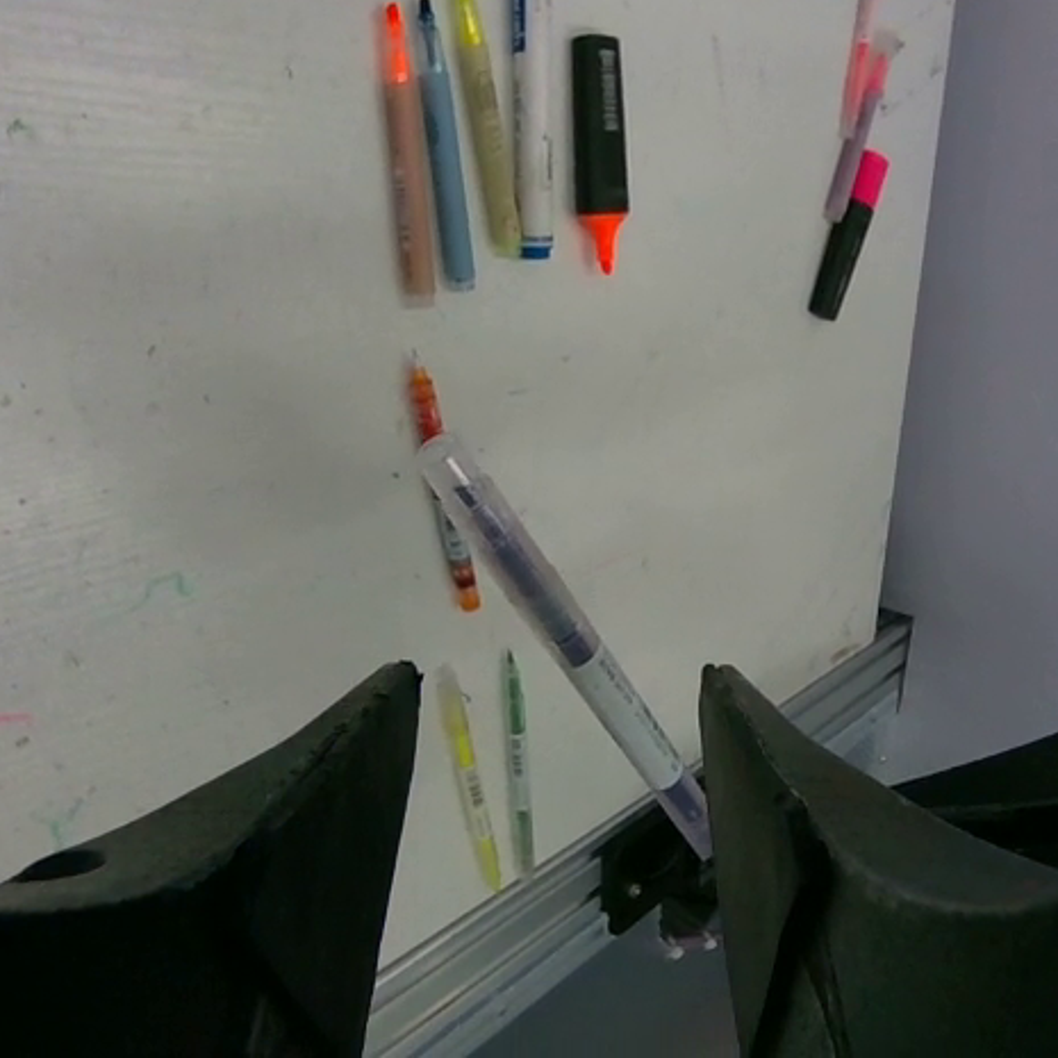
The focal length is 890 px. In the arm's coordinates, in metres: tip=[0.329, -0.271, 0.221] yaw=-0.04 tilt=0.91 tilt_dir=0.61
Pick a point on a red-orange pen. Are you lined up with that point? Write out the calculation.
Red-orange pen: at (419, 385)
Going straight down, the gripper lands at: (119, 438)
Error right in the image: about 0.113 m
Error up in the image: about 0.003 m
Image right, in the arm's axes = (cos(yaw), sin(yaw)) = (cos(-0.04), sin(-0.04)) = (0.999, -0.040)
Image up, in the arm's axes = (-sin(yaw), cos(yaw)) = (0.040, 0.999)
Move = error right * image right + error up * image up = 0.113 * (0.999, -0.040) + 0.003 * (0.040, 0.999) = (0.113, -0.002) m
New position = tip + move = (0.329, -0.271) + (0.113, -0.002) = (0.442, -0.273) m
Distance to move = sqrt(0.113^2 + (-0.002)^2) = 0.113 m
Lined up (within 0.02 m)? 0.113 >= 0.02, so no
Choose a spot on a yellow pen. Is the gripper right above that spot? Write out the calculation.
Yellow pen: at (451, 695)
Going straight down, the gripper lands at: (119, 438)
Error right in the image: about 0.125 m
Error up in the image: about -0.148 m
Image right, in the arm's axes = (cos(yaw), sin(yaw)) = (cos(-0.04), sin(-0.04)) = (0.999, -0.040)
Image up, in the arm's axes = (-sin(yaw), cos(yaw)) = (0.040, 0.999)
Move = error right * image right + error up * image up = 0.125 * (0.999, -0.040) + (-0.148) * (0.040, 0.999) = (0.119, -0.153) m
New position = tip + move = (0.329, -0.271) + (0.119, -0.153) = (0.448, -0.424) m
Distance to move = sqrt(0.119^2 + (-0.153)^2) = 0.194 m
Lined up (within 0.02 m)? 0.194 >= 0.02, so no
